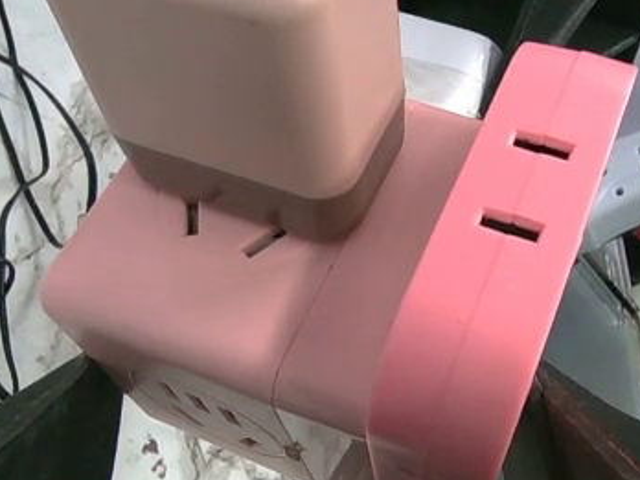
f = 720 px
* **the spot at pixel (258, 284) distance from lens:** 107 mm.
* **farther from camera (the spot at pixel (604, 416) vs the spot at pixel (162, 451)):** The spot at pixel (162, 451).
* **depth order the spot at pixel (392, 306) vs the spot at pixel (414, 78) - farther:** The spot at pixel (414, 78).
* **lens-to-spot at pixel (138, 341) distance:** 108 mm.
* **distance camera to the spot at pixel (331, 438):** 104 mm.
* **the spot at pixel (162, 451)–the spot at pixel (258, 284) distance:** 278 mm.
